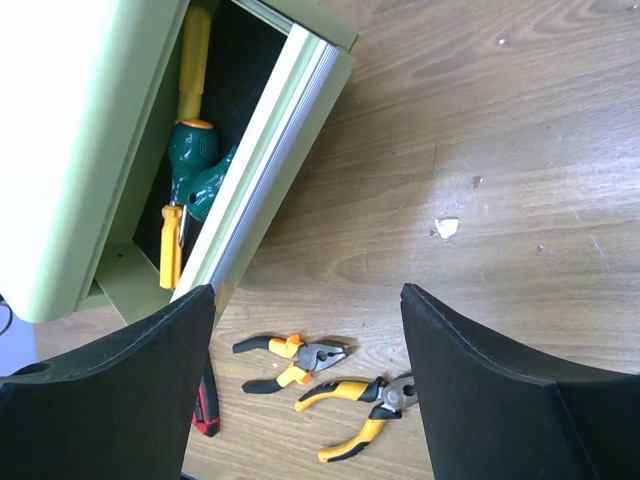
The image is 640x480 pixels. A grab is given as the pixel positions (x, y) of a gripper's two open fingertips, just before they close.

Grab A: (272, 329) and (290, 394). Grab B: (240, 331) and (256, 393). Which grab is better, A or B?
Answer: A

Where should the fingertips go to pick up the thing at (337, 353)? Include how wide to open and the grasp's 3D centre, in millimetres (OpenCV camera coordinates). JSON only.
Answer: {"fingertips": [[279, 321], [294, 402]], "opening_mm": 79, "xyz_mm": [-34, 115, 376]}

